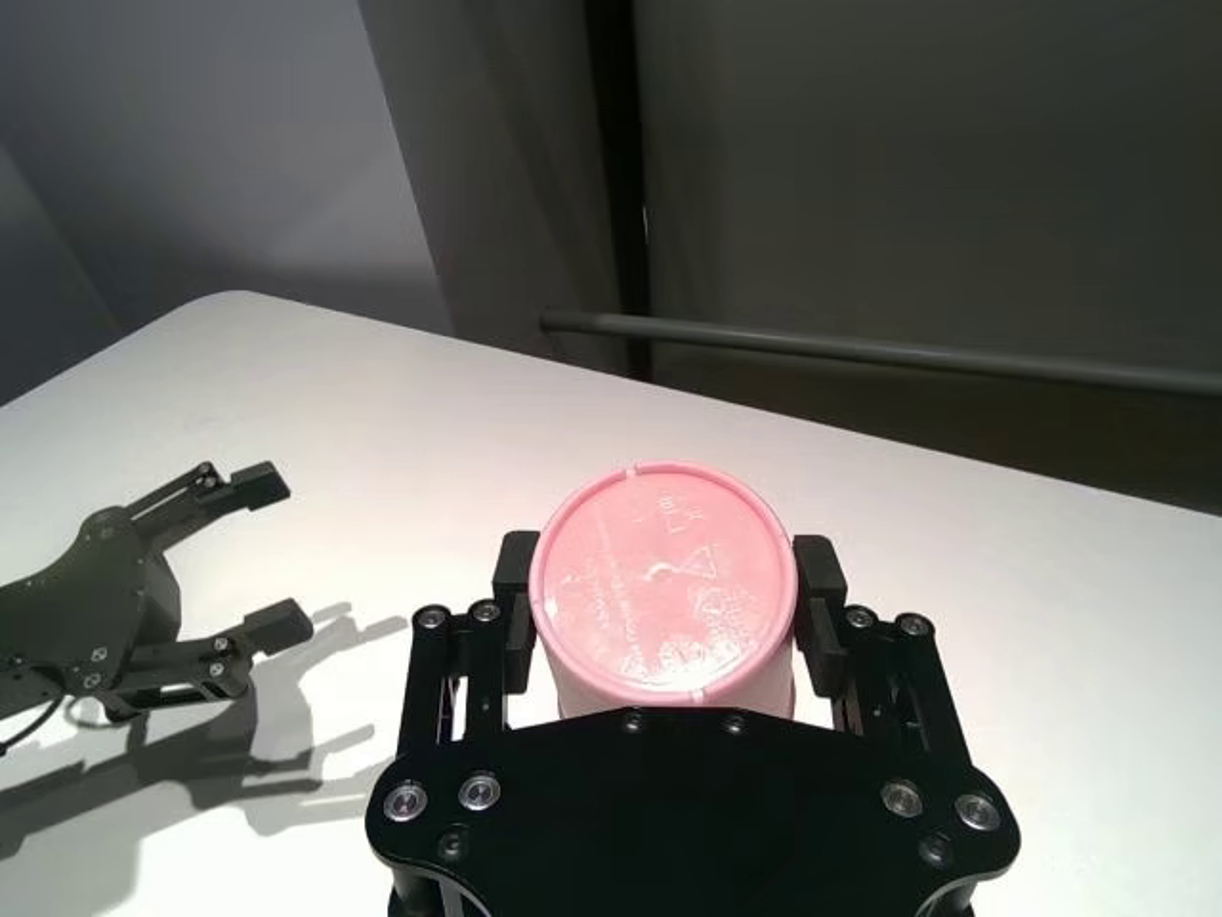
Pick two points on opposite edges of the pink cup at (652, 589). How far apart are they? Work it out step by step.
Actual span ~ 5.4 cm
Endpoints: (529, 589), (795, 589)
Apparent span = 795 - 529 = 266 px
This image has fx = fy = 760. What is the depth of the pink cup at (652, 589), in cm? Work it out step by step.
Distance = focal length * actual span / apparent span = 760 * 5.4 / 266 = 15.4 cm
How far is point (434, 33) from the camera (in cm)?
60.2
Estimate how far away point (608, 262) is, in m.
1.009
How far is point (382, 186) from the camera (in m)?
0.617
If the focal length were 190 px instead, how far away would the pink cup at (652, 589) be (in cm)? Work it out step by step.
Distance = focal length * actual span / apparent span = 190 * 5.4 / 266 = 3.9 cm
